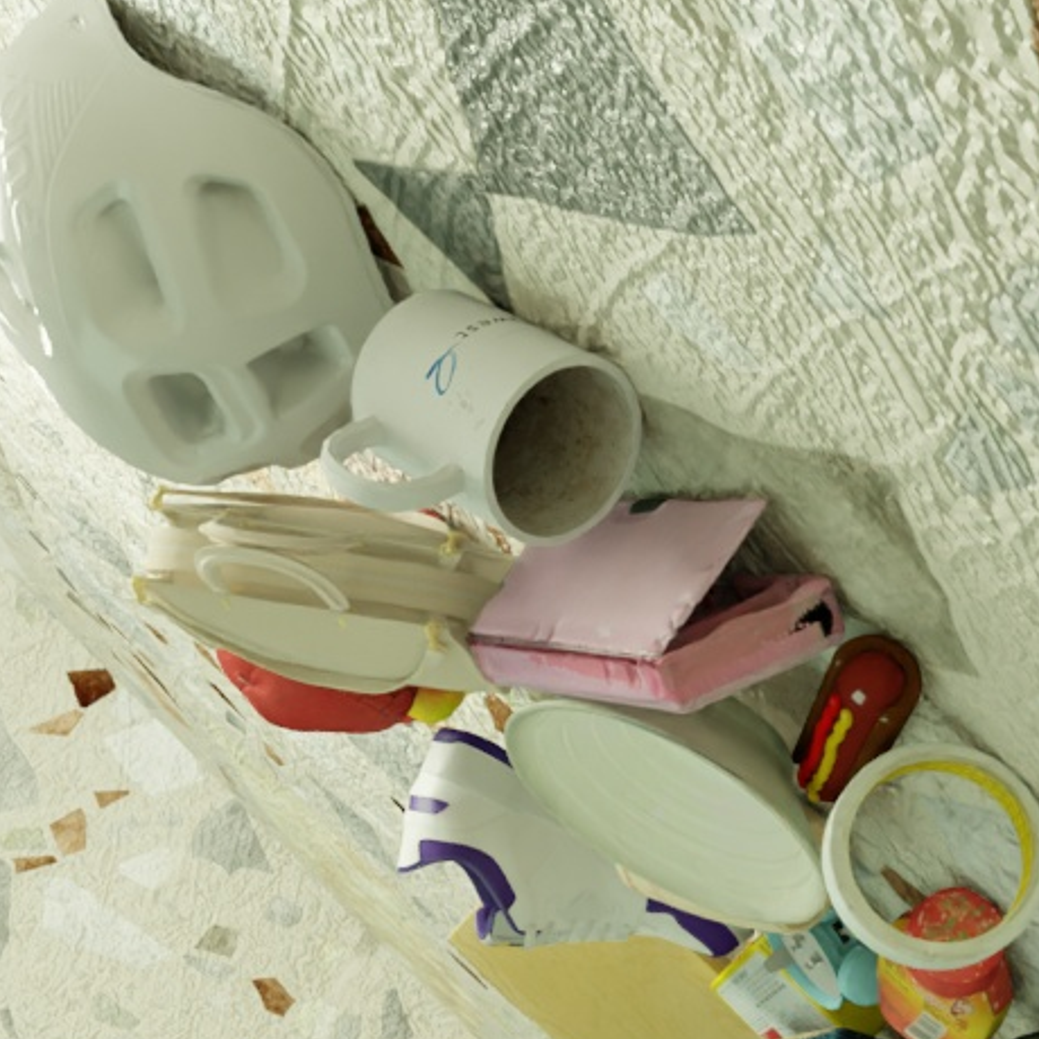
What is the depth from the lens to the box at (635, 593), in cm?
93.4
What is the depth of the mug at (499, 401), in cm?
87.8
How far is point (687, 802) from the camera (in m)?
0.98
